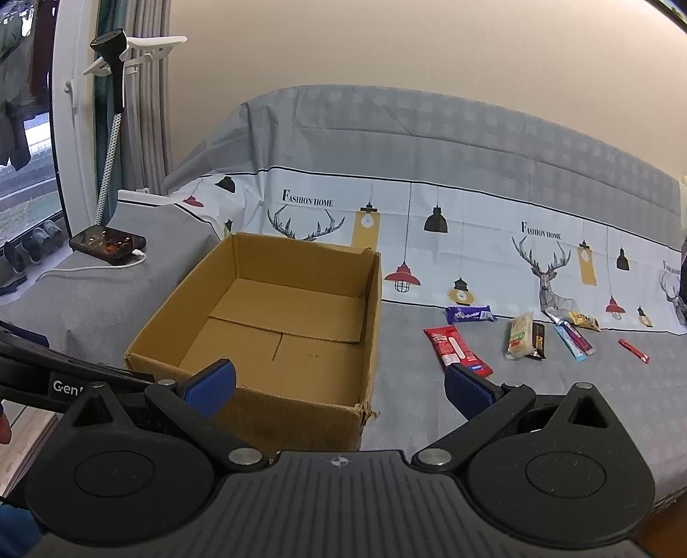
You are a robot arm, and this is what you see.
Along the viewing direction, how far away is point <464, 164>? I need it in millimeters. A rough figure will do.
roughly 729 millimeters
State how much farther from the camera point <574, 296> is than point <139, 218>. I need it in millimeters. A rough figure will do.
roughly 128 millimeters
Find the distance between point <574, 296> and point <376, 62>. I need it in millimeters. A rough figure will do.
roughly 846 millimeters
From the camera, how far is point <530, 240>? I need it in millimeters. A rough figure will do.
roughly 704 millimeters
